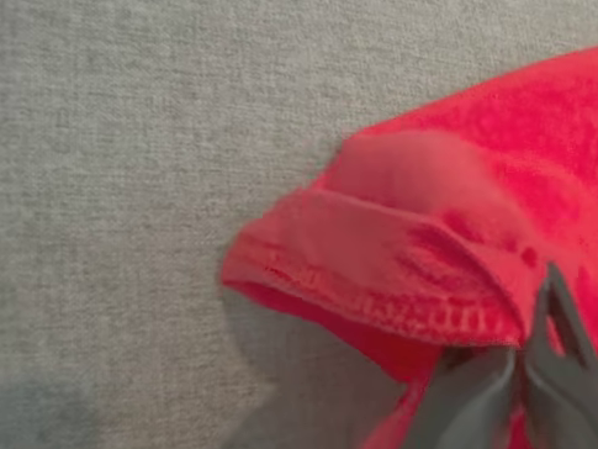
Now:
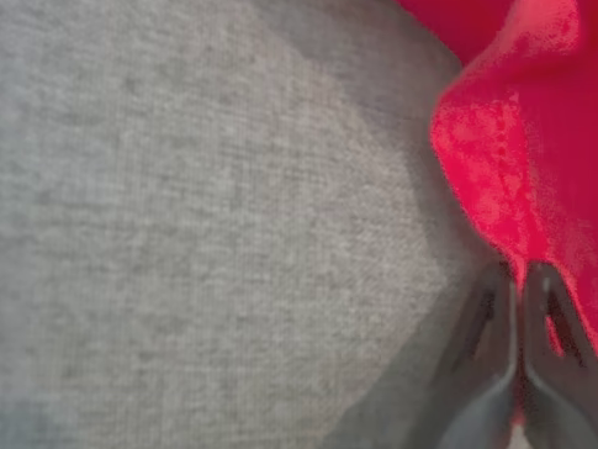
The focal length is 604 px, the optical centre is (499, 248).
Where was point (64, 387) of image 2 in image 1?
out of view
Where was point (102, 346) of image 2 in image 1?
out of view
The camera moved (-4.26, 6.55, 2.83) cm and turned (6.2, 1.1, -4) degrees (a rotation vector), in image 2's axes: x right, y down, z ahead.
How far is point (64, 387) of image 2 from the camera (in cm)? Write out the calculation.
In image 1: out of view, so can't triangulate
Depth by eye ≈ 7.1 cm
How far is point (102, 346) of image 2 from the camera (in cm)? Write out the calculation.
In image 1: out of view, so can't triangulate
Depth by eye ≈ 7.4 cm
